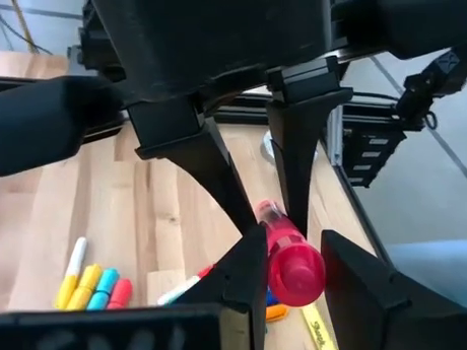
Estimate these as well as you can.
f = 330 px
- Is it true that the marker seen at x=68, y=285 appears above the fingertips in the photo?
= no
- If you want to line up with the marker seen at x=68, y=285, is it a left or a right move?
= left
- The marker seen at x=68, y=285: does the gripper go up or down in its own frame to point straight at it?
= down
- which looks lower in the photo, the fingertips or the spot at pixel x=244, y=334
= the spot at pixel x=244, y=334
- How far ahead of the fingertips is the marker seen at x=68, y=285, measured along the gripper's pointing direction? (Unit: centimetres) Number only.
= 19
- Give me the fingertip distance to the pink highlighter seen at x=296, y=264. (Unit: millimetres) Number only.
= 15
